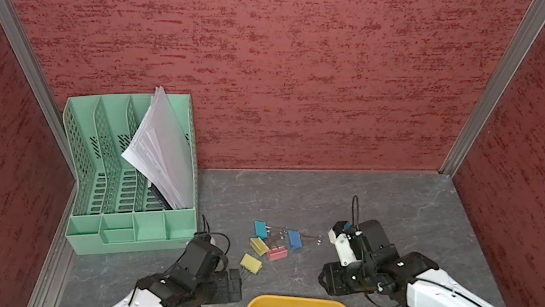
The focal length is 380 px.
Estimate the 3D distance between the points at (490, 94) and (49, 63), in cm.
115.3
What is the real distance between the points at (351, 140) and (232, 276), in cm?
62.1
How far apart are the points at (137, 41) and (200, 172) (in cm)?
43.2
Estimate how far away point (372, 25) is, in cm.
90.1
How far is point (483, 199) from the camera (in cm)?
109.4
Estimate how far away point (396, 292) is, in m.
0.609
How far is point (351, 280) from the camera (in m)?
0.738
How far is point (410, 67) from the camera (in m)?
0.990
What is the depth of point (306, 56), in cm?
96.3
